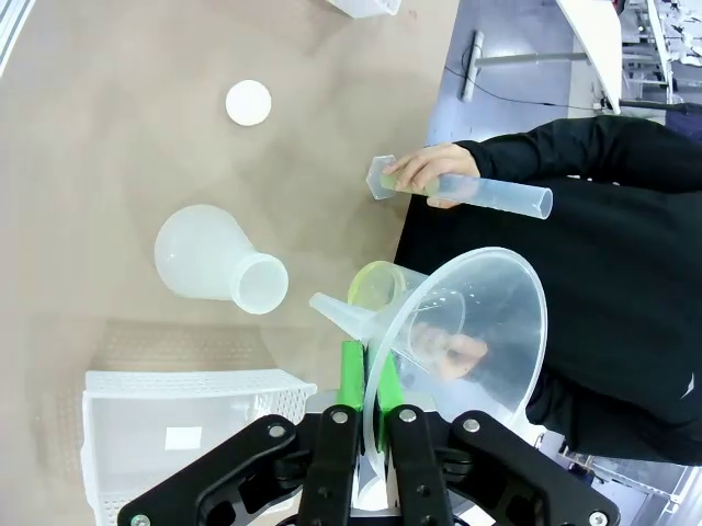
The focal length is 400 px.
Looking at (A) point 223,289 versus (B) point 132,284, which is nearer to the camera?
(A) point 223,289

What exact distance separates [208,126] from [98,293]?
0.719 feet

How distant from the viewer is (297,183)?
1.618ft

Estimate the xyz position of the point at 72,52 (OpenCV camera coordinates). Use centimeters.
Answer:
(-28.4, -22.0, 28.2)

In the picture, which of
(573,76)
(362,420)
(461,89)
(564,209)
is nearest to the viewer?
(362,420)

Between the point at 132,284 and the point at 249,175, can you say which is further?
the point at 249,175

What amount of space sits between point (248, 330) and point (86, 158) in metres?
0.287

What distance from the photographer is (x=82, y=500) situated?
36.4cm

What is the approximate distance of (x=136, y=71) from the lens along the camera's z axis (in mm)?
334

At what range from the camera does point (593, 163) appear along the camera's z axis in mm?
550

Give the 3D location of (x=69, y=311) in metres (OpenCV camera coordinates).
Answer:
(-0.299, 0.045, 0.340)

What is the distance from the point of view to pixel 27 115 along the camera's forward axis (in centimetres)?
27.0

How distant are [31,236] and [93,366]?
159mm

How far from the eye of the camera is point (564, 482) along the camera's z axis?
7.3 centimetres

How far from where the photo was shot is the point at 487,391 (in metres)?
0.167

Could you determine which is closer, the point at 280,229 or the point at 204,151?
the point at 204,151

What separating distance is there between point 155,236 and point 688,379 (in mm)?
687

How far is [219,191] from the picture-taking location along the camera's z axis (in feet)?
1.408

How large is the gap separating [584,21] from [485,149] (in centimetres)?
107.3

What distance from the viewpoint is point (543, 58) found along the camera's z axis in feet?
5.094

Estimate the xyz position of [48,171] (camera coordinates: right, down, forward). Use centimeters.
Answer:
(-30.1, -9.7, 30.0)

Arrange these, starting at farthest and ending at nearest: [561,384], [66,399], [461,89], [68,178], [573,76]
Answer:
[573,76] > [461,89] > [561,384] > [66,399] > [68,178]

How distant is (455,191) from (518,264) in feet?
1.061
